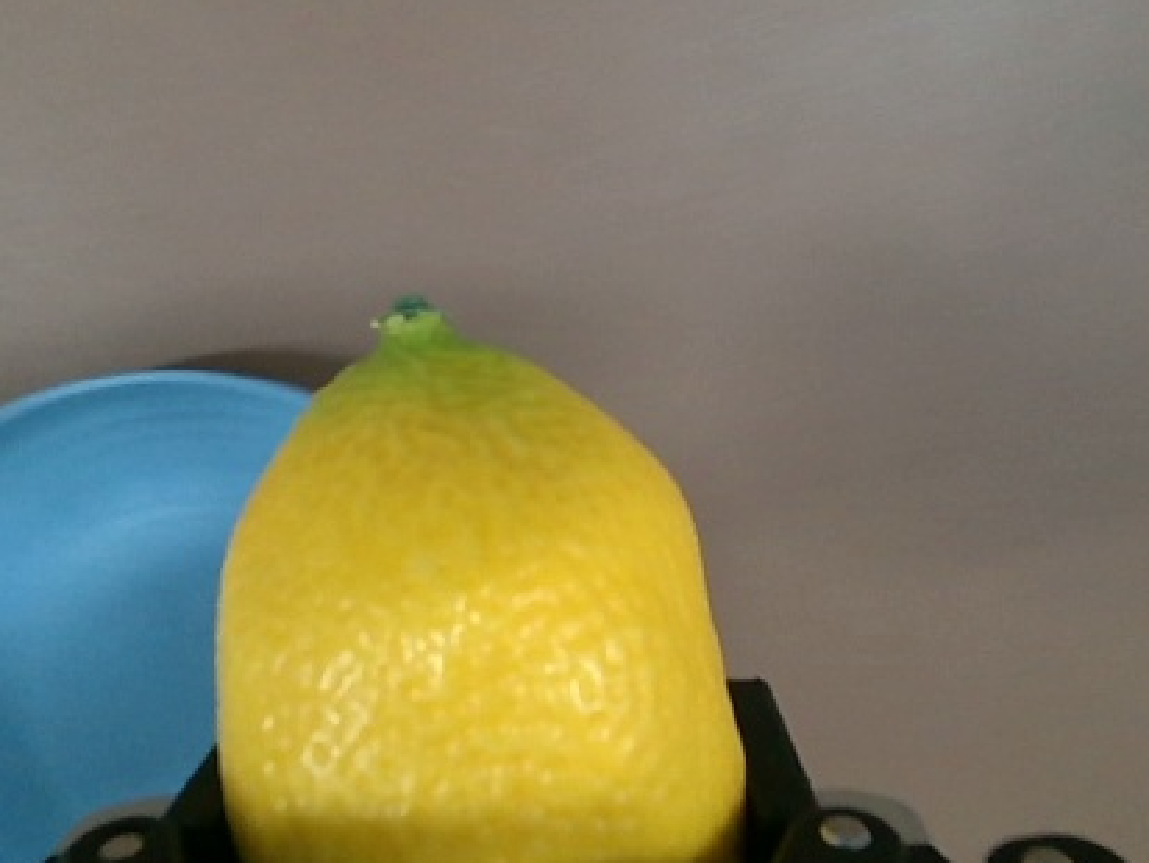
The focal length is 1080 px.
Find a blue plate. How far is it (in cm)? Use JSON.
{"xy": [1, 672], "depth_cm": 28.1}
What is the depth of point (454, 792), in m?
0.105
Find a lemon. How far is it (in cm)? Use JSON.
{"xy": [482, 766], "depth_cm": 10.5}
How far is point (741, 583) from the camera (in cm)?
30.0
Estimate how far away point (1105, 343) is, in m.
0.295
